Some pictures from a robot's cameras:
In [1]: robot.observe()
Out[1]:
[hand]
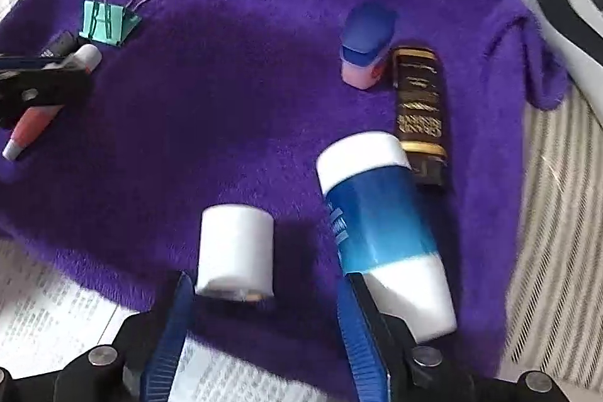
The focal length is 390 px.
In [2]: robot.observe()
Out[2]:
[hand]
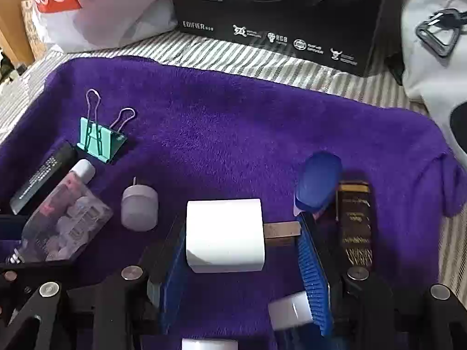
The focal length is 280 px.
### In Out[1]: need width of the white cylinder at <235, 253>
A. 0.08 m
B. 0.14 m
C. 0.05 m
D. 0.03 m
D

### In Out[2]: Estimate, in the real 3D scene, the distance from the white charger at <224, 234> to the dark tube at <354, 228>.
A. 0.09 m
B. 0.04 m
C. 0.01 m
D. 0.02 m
A

